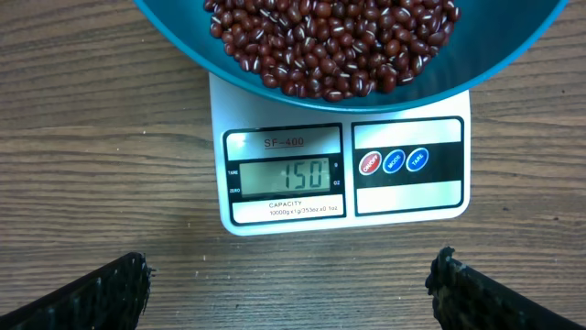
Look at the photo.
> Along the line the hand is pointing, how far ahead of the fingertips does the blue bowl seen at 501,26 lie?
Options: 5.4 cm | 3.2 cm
5.4 cm
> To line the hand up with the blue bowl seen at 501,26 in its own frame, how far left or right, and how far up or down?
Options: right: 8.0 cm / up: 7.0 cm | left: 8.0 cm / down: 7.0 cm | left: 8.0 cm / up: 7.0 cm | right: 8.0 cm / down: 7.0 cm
right: 8.0 cm / up: 7.0 cm
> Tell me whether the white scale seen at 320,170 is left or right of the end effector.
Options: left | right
right
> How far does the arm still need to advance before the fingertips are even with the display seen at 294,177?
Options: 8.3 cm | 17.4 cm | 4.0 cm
8.3 cm
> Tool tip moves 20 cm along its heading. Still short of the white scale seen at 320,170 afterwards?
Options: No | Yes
No
